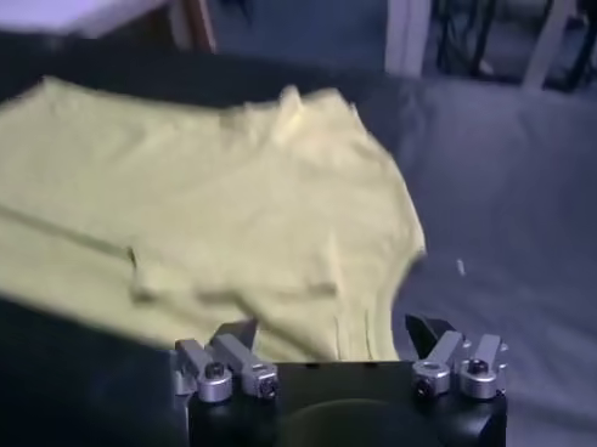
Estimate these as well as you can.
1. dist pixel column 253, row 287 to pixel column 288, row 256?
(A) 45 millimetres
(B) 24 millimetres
A
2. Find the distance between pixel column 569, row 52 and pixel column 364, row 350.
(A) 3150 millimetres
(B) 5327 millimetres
A
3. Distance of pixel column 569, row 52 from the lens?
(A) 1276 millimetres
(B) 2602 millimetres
B
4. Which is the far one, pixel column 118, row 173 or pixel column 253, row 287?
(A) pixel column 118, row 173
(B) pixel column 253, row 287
A
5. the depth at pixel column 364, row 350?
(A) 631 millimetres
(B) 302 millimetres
B
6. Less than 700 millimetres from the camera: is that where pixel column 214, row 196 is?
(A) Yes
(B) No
A
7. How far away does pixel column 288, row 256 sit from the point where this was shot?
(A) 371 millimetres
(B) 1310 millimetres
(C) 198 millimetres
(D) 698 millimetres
A
